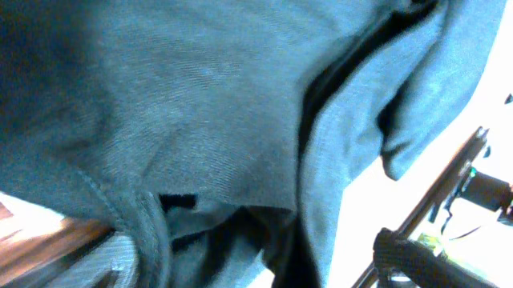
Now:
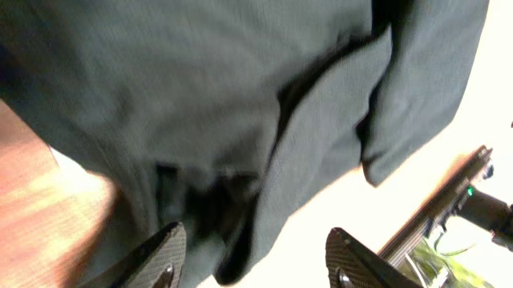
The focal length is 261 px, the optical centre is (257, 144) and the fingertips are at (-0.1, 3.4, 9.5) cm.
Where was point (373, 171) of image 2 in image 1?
[395, 164]
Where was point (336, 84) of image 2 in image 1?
[370, 73]
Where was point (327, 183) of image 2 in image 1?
[349, 182]
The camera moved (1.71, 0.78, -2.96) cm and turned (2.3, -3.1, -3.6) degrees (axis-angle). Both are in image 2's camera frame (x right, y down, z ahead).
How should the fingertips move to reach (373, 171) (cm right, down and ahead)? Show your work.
Match in image 1: (395, 164)
Lens distortion: small
Corrected for the turn = (395, 164) rotated by (-2.3, 3.1, 3.6) degrees = (412, 185)
Disparity in x = 412 - 373 = 39 px
Pixels from centre = 412 - 257 = 155 px
Depth = (focal length * move right - pixels from centre * move ahead) / disparity = (261 * 1.71 - 155 * (-2.96)) / 39 = (446.31 - (-458.8)) / 39 = 905.11 / 39 = 23.2 cm
Right of the camera = (x - centre x) * depth / focal length = (373 - 257) * 23.2 / 261 = 10.3 cm
Down from the camera = (y - centre y) * depth / focal length = (171 - 144) * 23.2 / 261 = 2.4 cm
Offset = (right, down, depth) - fingertips = (10.3, 2.4, 23.2) - (-0.1, 3.4, 9.5) = (10.4, -1.0, 13.7) cm
Would the fingertips close on that exact spot? no
